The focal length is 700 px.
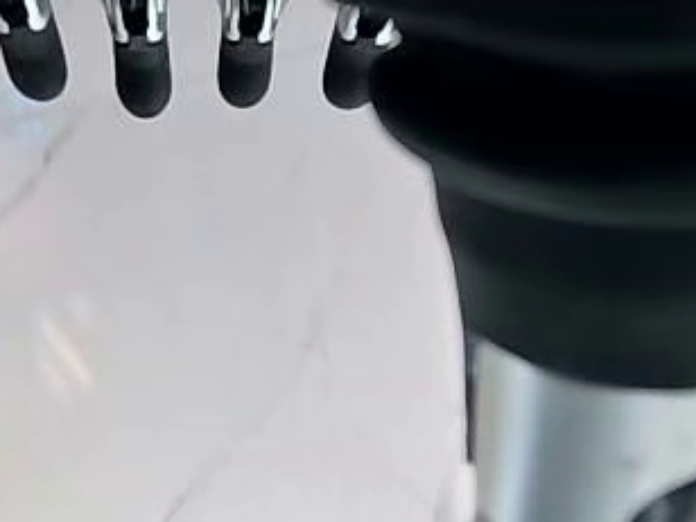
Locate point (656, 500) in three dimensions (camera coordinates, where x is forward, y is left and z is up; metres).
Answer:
(0.083, -0.032, -0.025)

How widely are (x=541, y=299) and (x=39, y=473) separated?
0.84 meters

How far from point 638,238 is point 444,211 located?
0.72 inches

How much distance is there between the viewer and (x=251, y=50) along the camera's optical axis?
164 millimetres

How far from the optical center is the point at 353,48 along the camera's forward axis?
0.15 meters

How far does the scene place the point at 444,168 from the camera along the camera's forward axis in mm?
68

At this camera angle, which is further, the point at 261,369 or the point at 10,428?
the point at 261,369

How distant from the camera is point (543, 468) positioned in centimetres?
8.3

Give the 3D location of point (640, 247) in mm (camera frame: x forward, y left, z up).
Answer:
(65, -24, 1)

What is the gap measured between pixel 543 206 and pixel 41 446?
831mm

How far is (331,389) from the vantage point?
3.327 ft

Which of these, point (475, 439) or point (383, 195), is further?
point (383, 195)

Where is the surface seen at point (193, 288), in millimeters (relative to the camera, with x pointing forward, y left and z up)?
(841, 192, -32)

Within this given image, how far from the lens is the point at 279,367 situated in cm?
94.9

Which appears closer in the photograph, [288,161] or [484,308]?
[484,308]

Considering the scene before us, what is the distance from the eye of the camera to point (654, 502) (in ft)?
0.27

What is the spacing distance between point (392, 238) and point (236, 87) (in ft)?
2.73

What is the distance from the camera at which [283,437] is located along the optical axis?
3.235 feet

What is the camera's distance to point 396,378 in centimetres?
108.4

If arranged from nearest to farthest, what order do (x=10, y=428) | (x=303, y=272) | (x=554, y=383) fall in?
(x=554, y=383)
(x=10, y=428)
(x=303, y=272)

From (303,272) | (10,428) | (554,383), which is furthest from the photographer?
(303,272)

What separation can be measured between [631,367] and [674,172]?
0.071 ft
